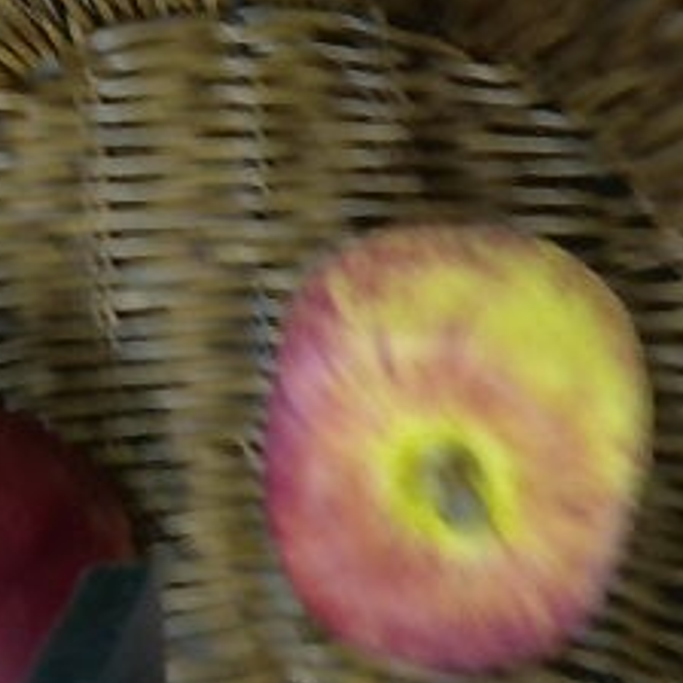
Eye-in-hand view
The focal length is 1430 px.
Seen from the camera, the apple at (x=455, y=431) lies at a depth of 24.8 centimeters.
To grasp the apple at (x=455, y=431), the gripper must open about 6.8 centimeters.
